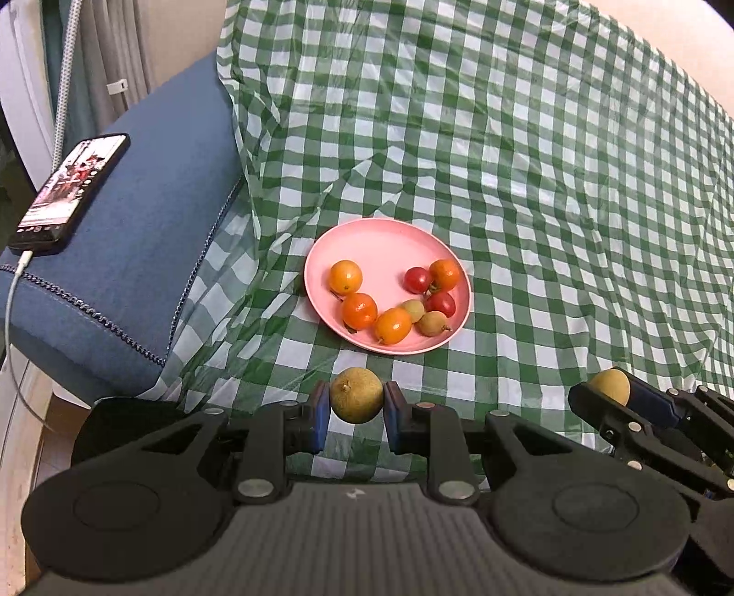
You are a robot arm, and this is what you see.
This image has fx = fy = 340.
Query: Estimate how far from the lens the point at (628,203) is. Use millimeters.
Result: 542 millimeters
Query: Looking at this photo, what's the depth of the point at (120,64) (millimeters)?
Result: 542 millimeters
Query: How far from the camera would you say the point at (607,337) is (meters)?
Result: 0.405 meters
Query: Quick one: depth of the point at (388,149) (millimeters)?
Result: 551 millimeters
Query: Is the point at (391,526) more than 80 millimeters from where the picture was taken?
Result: no
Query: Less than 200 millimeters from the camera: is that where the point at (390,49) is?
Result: no
